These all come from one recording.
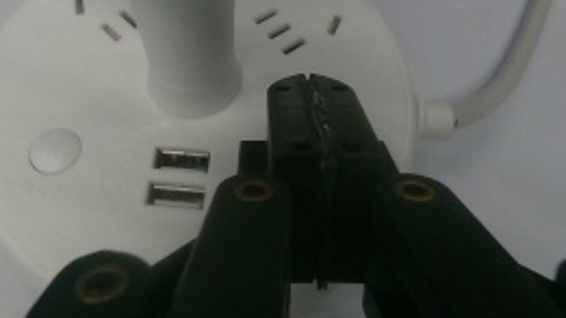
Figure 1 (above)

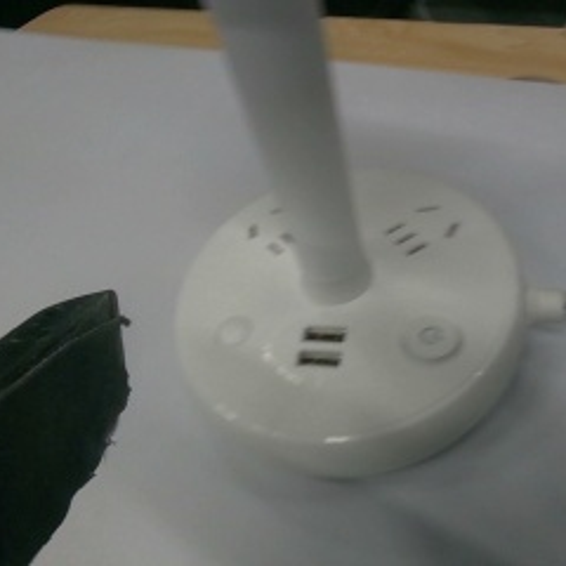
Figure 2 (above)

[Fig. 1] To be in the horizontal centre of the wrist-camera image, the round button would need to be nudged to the right.
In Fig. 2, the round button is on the right.
